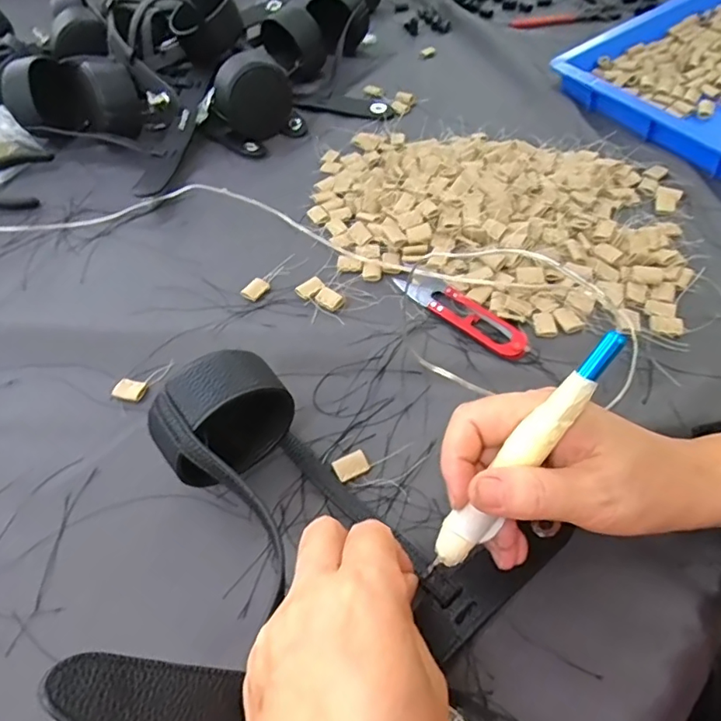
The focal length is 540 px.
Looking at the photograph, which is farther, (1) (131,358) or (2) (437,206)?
(2) (437,206)

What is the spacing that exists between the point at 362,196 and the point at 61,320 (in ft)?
0.862

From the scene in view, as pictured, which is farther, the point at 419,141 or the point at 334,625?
the point at 419,141

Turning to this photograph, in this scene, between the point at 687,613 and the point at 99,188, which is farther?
the point at 99,188

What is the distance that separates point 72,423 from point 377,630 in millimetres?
268

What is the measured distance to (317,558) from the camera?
220 millimetres

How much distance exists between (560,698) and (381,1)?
2.817 feet

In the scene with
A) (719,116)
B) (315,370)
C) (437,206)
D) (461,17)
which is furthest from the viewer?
(461,17)

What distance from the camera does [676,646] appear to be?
25.2 cm

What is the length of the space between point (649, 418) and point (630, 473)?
11.5 cm

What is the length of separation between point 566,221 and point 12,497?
431mm

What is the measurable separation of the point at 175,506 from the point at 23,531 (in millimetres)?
87

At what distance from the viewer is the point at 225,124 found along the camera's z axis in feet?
1.782

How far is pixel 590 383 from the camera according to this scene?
226mm

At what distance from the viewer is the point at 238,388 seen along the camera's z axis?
277 millimetres

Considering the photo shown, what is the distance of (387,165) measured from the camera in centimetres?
50.9

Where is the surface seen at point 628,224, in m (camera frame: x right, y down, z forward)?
(0.214, -0.109, 0.427)

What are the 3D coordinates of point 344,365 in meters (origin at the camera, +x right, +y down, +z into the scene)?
(-0.011, 0.003, 0.368)

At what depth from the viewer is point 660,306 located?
1.249ft

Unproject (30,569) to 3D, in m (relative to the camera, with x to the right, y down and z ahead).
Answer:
(-0.185, 0.117, 0.300)

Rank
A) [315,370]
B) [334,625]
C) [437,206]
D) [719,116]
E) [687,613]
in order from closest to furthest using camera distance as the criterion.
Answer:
[334,625]
[687,613]
[315,370]
[437,206]
[719,116]

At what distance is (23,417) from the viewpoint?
36.3cm

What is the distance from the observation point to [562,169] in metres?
0.465
